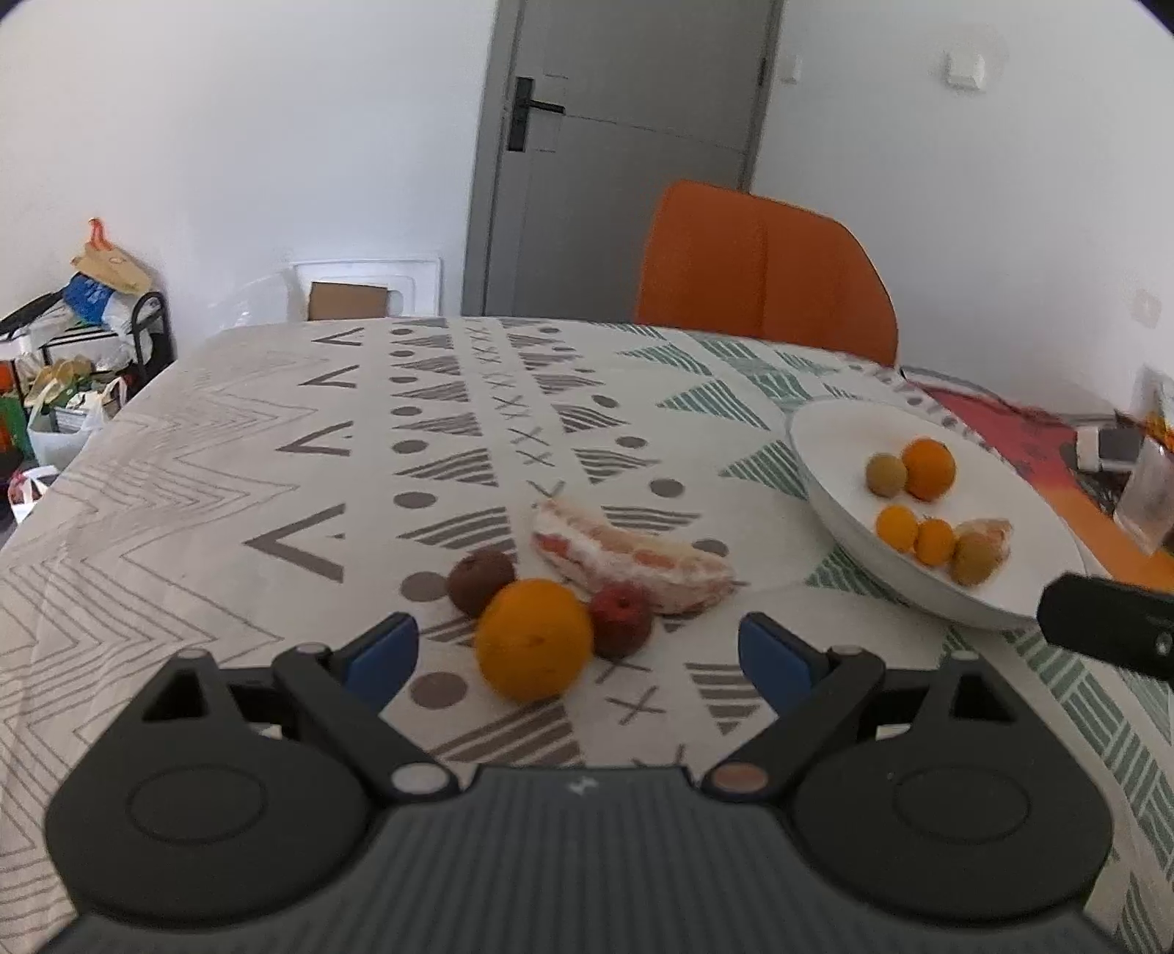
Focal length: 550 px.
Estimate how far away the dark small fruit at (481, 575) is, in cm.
19.6
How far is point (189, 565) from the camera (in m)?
0.18
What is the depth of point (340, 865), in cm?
4.2
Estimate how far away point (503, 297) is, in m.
1.62
